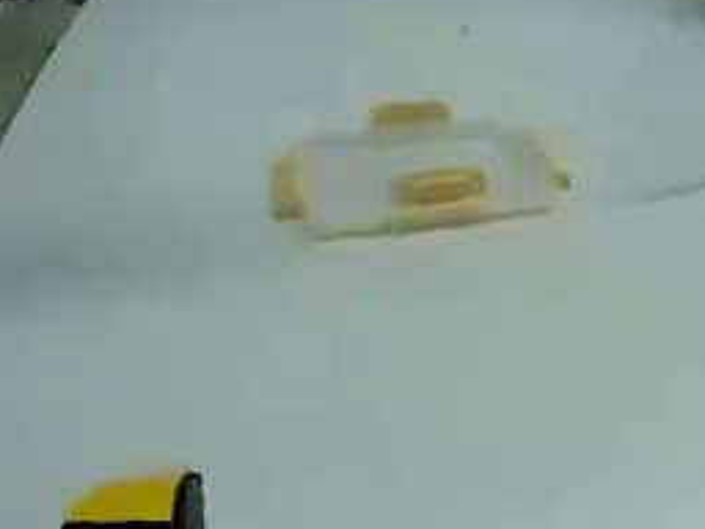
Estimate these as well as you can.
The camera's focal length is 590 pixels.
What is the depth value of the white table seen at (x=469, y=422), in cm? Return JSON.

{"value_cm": 26.6}

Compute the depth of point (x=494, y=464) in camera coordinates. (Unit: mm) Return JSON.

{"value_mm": 249}

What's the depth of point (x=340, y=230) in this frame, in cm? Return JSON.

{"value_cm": 36.7}

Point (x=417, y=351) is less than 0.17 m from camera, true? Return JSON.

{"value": false}

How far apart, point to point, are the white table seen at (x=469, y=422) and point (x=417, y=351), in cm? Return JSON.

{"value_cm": 5.0}

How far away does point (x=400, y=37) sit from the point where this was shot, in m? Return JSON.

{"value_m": 0.601}

